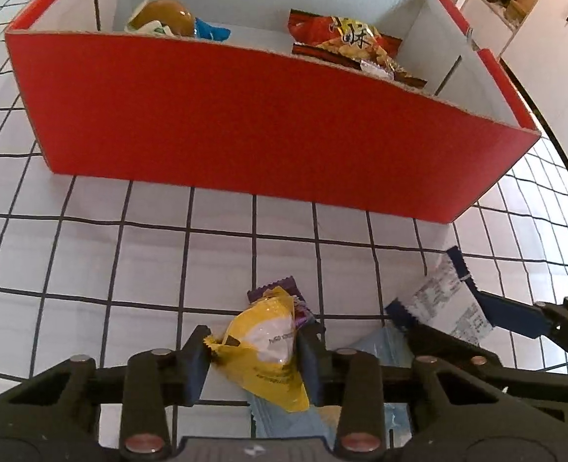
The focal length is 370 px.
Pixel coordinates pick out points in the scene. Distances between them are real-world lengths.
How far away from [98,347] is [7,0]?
43.5cm

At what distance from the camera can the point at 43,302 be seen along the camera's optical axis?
161mm

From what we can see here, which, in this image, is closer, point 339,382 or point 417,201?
point 339,382

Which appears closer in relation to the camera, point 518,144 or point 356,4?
point 518,144

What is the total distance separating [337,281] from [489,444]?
162mm

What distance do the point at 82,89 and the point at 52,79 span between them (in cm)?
1.5

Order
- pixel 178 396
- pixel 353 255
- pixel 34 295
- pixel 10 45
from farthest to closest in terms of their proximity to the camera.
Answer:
1. pixel 353 255
2. pixel 34 295
3. pixel 10 45
4. pixel 178 396

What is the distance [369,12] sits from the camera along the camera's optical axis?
306 millimetres

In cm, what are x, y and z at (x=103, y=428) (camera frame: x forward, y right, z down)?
(14.1, -8.4, 9.3)

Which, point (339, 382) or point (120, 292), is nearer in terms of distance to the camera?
point (339, 382)

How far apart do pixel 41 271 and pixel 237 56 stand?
0.150 meters

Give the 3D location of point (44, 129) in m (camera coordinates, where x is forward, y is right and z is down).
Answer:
(0.162, -0.126, -0.056)

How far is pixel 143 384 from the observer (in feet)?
0.251

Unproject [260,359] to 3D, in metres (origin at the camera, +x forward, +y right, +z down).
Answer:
(0.121, -0.008, 0.044)

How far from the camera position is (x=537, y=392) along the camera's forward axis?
4.49 inches

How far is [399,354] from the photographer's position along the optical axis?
19.0 centimetres

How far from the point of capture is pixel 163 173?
8.10 inches

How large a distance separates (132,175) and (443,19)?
277 mm

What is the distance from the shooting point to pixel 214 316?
0.607ft

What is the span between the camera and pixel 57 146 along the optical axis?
17.5 cm

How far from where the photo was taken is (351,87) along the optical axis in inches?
5.66

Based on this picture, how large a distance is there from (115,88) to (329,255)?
15.0 cm

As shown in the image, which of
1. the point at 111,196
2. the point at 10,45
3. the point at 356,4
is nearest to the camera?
the point at 10,45
